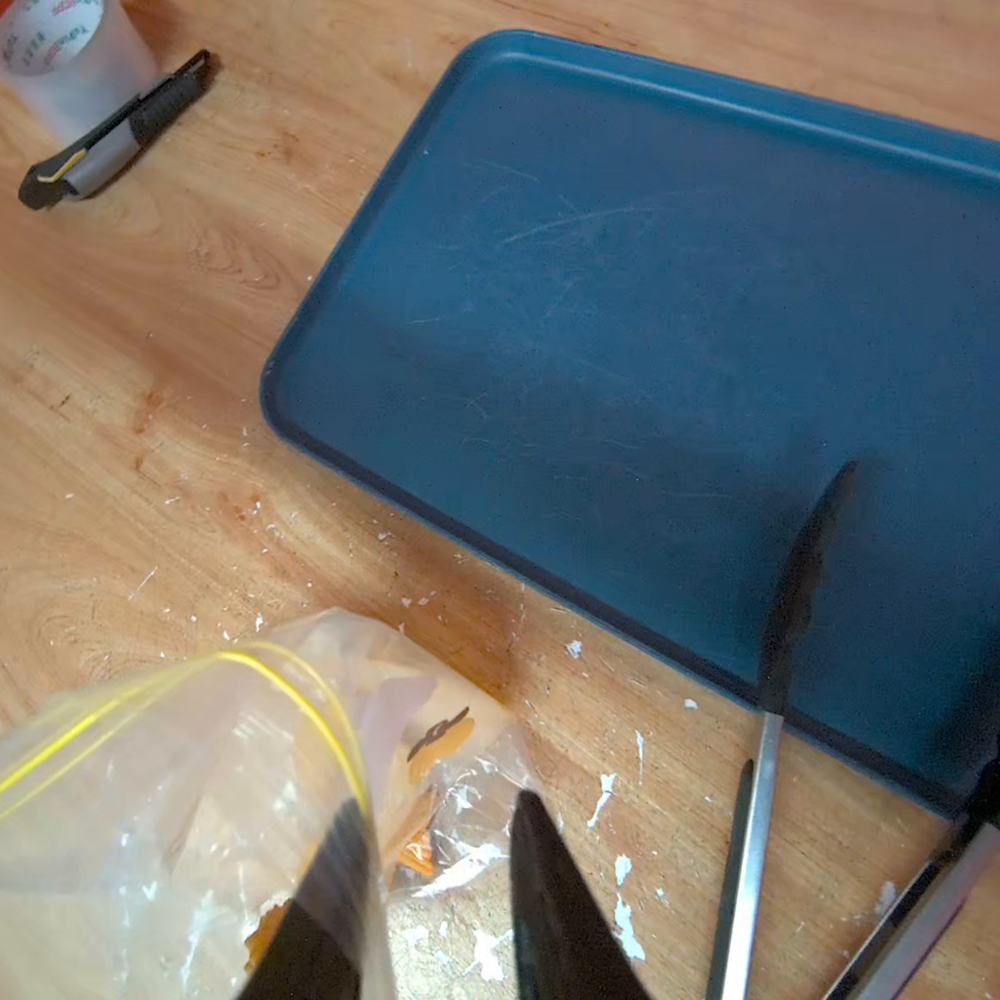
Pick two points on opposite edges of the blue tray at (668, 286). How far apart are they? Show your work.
True size ≈ 27.5 cm
Edges: (640, 644), (926, 126)
Size in the image = √((926 - 640)² + (644 - 126)²) = 592 px
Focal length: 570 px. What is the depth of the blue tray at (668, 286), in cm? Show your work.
Depth = focal length · true size / size in the image = 570 · 27.5 / 592 = 26.5 cm
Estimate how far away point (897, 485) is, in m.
0.243
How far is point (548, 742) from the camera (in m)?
0.245
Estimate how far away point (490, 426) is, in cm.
28.5
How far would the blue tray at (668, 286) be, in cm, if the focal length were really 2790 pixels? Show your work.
Depth = focal length · true size / size in the image = 2790 · 27.5 / 592 = 129.6 cm
